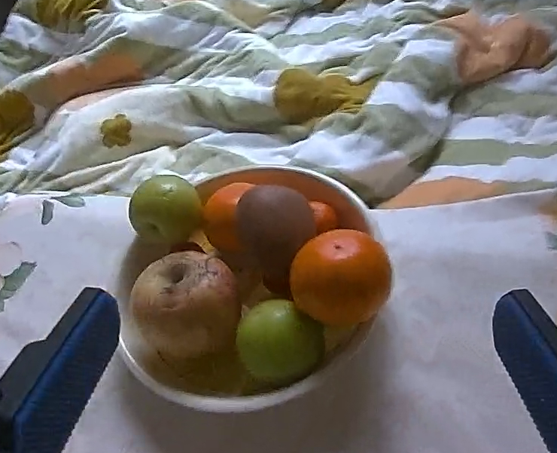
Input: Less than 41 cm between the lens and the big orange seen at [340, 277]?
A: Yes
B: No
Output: A
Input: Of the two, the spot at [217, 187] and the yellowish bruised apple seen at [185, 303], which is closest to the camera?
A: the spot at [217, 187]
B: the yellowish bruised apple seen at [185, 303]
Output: B
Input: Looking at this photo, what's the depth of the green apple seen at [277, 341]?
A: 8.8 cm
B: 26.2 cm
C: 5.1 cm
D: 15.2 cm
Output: B
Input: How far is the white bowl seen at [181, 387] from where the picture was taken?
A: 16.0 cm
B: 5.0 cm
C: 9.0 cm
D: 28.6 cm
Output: D
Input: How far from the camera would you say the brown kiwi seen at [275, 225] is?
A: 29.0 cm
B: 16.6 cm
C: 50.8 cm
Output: A
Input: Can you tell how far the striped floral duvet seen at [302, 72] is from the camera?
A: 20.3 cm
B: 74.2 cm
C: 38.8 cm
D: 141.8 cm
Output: B
